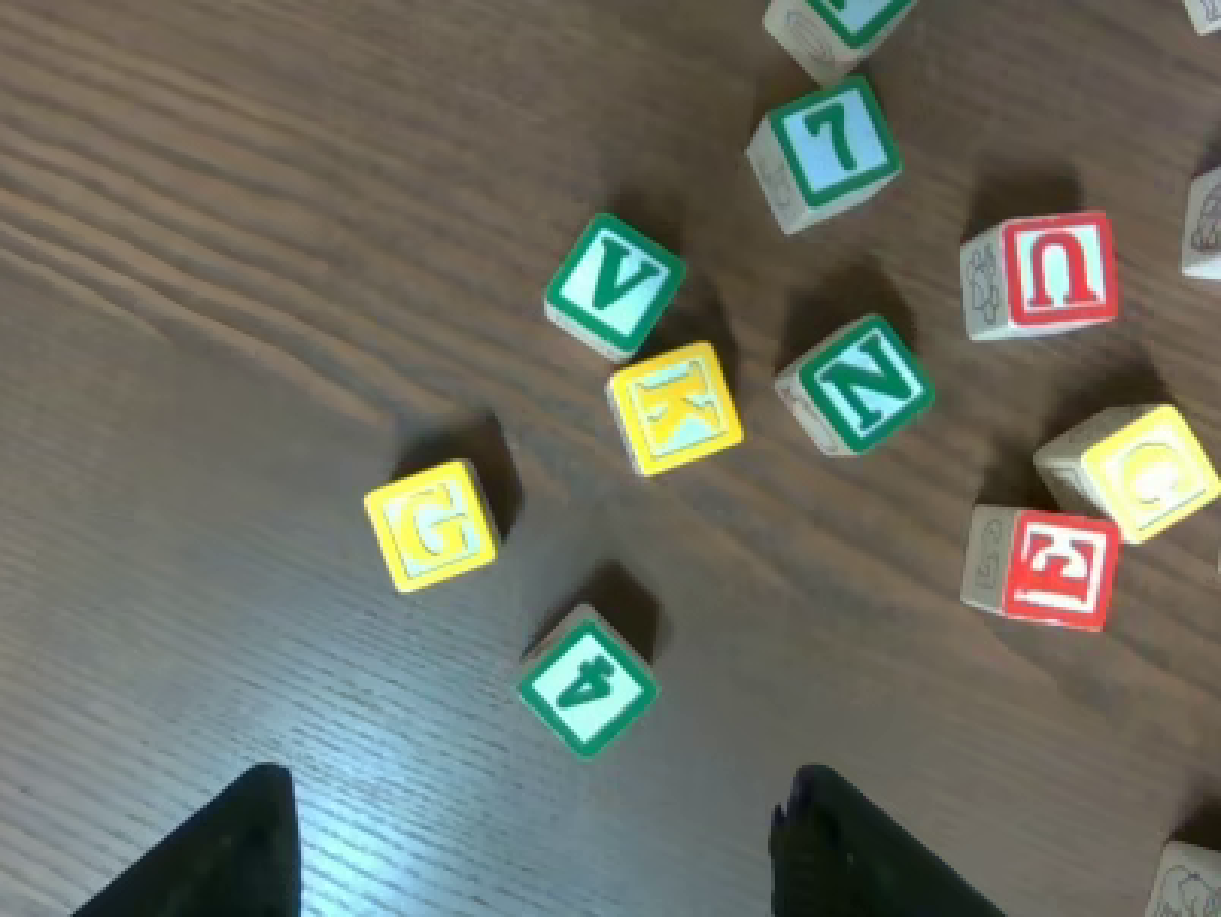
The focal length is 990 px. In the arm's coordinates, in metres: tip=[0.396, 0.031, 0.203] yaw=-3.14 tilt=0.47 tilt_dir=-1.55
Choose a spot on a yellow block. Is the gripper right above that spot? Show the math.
Yellow block: pixel (423, 508)
Where the gripper would land: (530, 597)
Error right in the picture: about -0.029 m
Error up in the picture: about 0.028 m
Picture right, in the arm's axes = (cos(yaw), sin(yaw)) = (cos(-3.14), sin(-3.14)) = (-1.000, -0.002)
Picture up, in the arm's axes = (-sin(yaw), cos(yaw)) = (0.002, -1.000)
Move = error right * picture right + error up * picture up = -0.029 * (-1.000, -0.002) + 0.028 * (0.002, -1.000) = (0.029, -0.028) m
Goal = tip + move = (0.396, 0.031) + (0.029, -0.028) = (0.425, 0.003) m
Length of the move = sqrt(0.029^2 + (-0.028)^2) = 0.040 m
Lined up (within 0.02 m)? 0.040 >= 0.02, so no
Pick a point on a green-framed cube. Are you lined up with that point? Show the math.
Green-framed cube: pixel (621, 277)
Where the gripper would land: (530, 597)
Error right in the picture: about 0.025 m
Error up in the picture: about 0.093 m
Picture right, in the arm's axes = (cos(yaw), sin(yaw)) = (cos(-3.14), sin(-3.14)) = (-1.000, -0.002)
Picture up, in the arm's axes = (-sin(yaw), cos(yaw)) = (0.002, -1.000)
Move = error right * picture right + error up * picture up = 0.025 * (-1.000, -0.002) + 0.093 * (0.002, -1.000) = (-0.025, -0.093) m
Goal = tip + move = (0.396, 0.031) + (-0.025, -0.093) = (0.371, -0.062) m
Length of the move = sqrt((-0.025)^2 + (-0.093)^2) = 0.096 m
Lined up (within 0.02 m)? 0.096 >= 0.02, so no
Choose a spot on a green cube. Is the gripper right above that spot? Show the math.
Green cube: pixel (587, 687)
Where the gripper would land: (530, 597)
Error right in the picture: about 0.017 m
Error up in the picture: about -0.021 m
Picture right, in the arm's axes = (cos(yaw), sin(yaw)) = (cos(-3.14), sin(-3.14)) = (-1.000, -0.002)
Picture up, in the arm's axes = (-sin(yaw), cos(yaw)) = (0.002, -1.000)
Move = error right * picture right + error up * picture up = 0.017 * (-1.000, -0.002) + (-0.021) * (0.002, -1.000) = (-0.017, 0.021) m
Goal = tip + move = (0.396, 0.031) + (-0.017, 0.021) = (0.379, 0.052) m
Length of the move = sqrt((-0.017)^2 + 0.021^2) = 0.027 m
Lined up (within 0.02 m)? 0.027 >= 0.02, so no
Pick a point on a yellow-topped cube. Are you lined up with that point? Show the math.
Yellow-topped cube: pixel (1125, 472)
Where the gripper would land: (530, 597)
Error right in the picture: about 0.164 m
Error up in the picture: about 0.040 m
Picture right, in the arm's axes = (cos(yaw), sin(yaw)) = (cos(-3.14), sin(-3.14)) = (-1.000, -0.002)
Picture up, in the arm's axes = (-sin(yaw), cos(yaw)) = (0.002, -1.000)
Move = error right * picture right + error up * picture up = 0.164 * (-1.000, -0.002) + 0.040 * (0.002, -1.000) = (-0.164, -0.040) m
Goal = tip + move = (0.396, 0.031) + (-0.164, -0.040) = (0.232, -0.009) m
Length of the move = sqrt((-0.164)^2 + (-0.040)^2) = 0.169 m
Lined up (within 0.02 m)? 0.169 >= 0.02, so no
